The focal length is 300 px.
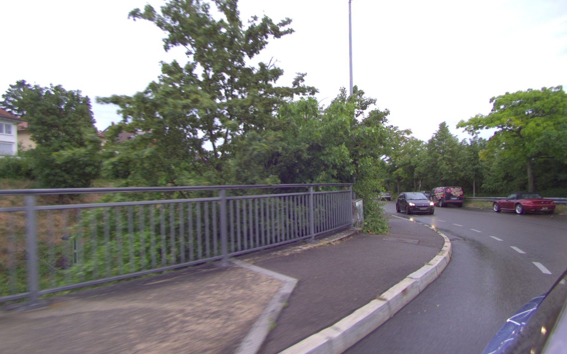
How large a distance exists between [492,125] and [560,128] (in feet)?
10.9

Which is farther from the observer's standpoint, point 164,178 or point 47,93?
point 47,93

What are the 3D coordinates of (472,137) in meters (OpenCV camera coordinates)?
(17.95, -3.64, 28.35)

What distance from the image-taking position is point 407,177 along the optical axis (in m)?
52.7

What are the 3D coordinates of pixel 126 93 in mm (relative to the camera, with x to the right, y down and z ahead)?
(-2947, -1511, 5509)

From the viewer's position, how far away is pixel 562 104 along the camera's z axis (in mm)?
17967

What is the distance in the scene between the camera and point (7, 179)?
96.4ft

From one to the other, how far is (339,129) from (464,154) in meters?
25.7

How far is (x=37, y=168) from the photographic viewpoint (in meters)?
28.6

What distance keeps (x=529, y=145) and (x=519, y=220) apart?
7.79 meters

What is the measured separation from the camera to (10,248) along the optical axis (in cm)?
2312

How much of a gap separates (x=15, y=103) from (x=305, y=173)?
111ft

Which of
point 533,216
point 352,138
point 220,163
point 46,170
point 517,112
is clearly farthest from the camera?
point 46,170

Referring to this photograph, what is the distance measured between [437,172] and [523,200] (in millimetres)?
18878

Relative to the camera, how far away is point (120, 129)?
6.27 m

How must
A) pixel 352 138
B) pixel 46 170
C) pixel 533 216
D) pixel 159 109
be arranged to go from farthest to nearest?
pixel 46 170 → pixel 533 216 → pixel 352 138 → pixel 159 109

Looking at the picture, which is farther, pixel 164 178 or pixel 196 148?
pixel 196 148

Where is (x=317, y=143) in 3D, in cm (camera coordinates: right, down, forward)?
(95, -89, 827)

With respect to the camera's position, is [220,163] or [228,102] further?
[220,163]

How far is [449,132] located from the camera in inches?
1344

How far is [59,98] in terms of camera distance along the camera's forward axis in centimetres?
2931

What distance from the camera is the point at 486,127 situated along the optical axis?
23217mm

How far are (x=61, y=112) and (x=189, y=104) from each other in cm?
3397
